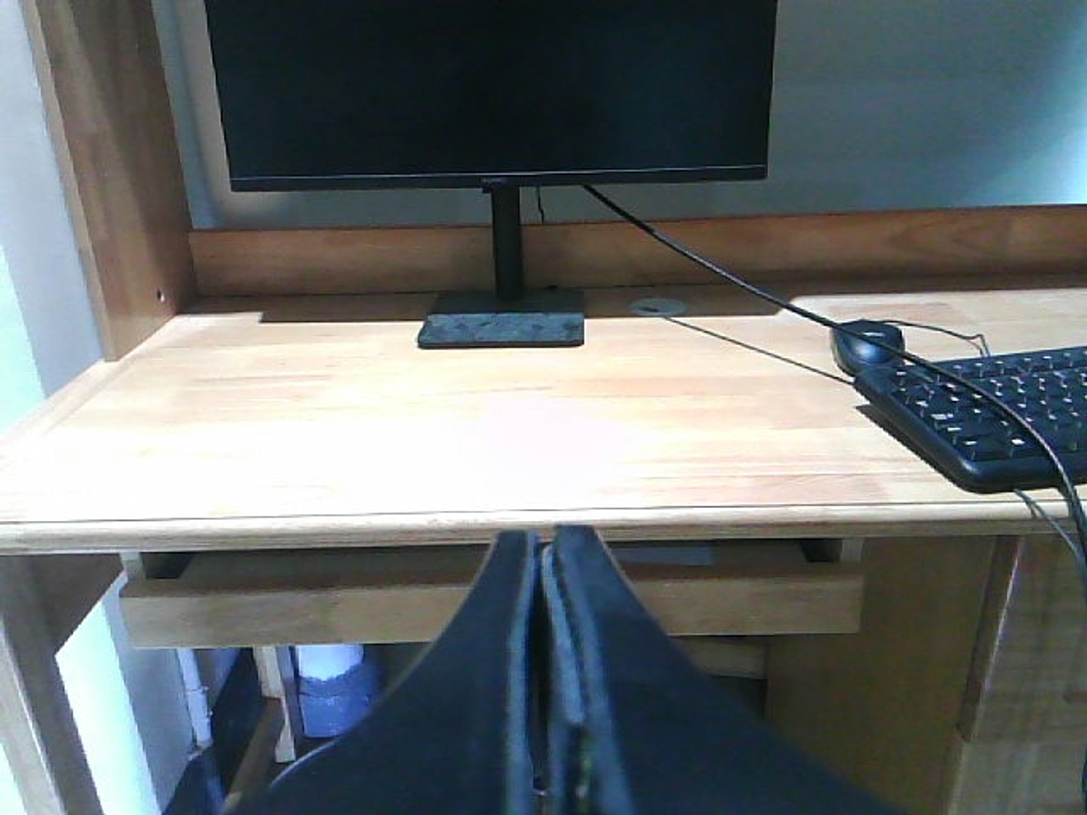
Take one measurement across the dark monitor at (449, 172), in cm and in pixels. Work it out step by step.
Actual span ~ 52.9 cm
Opposite edges: (230, 172), (765, 172)
Apparent span = 765 - 230 = 535 px
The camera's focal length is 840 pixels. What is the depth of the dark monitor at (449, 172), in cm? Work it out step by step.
Depth = focal length * actual span / apparent span = 840 * 52.9 / 535 = 83.1 cm
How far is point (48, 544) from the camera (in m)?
0.567
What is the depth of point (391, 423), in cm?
69.6
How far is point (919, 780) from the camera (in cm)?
72.7
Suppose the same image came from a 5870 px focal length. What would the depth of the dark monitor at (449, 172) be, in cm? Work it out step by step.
Depth = focal length * actual span / apparent span = 5870 * 52.9 / 535 = 580.4 cm
